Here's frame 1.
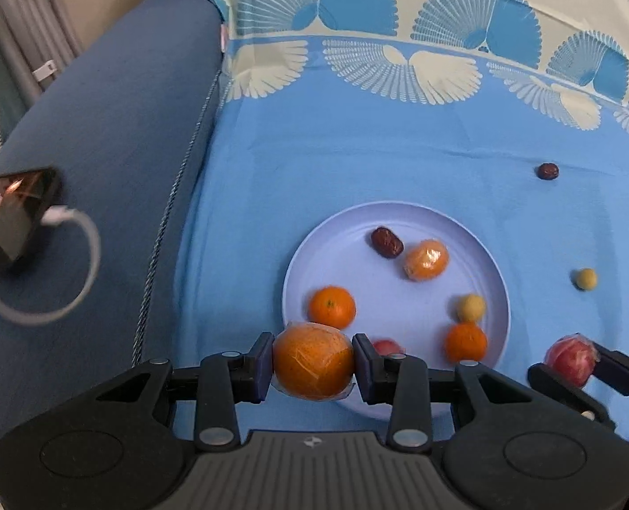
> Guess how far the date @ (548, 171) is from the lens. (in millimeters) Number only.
344
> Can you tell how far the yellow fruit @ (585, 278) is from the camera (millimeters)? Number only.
269
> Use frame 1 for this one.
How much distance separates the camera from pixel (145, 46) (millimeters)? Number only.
291
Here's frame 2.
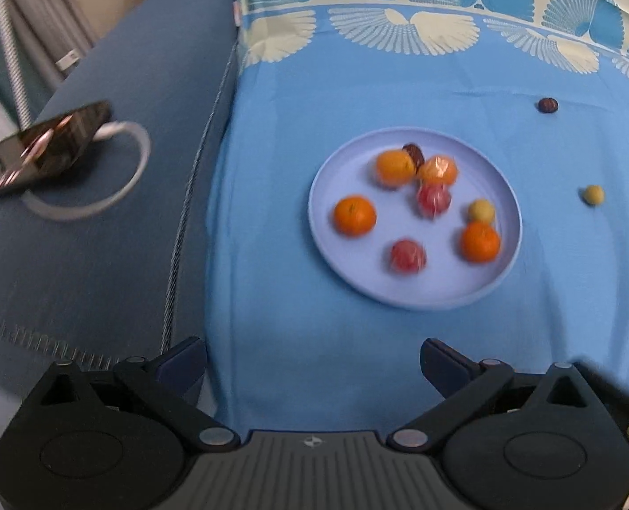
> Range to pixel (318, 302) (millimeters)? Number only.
272
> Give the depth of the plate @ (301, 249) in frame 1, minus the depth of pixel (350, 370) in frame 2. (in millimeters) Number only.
38
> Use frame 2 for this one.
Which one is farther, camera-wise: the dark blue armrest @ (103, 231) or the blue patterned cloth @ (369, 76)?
blue patterned cloth
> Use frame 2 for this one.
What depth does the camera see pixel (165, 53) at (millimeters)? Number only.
287
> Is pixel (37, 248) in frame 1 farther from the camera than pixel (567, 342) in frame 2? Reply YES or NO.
NO.
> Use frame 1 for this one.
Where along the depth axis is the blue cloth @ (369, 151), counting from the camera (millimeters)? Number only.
379
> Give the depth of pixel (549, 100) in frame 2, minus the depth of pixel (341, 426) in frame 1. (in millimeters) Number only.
104
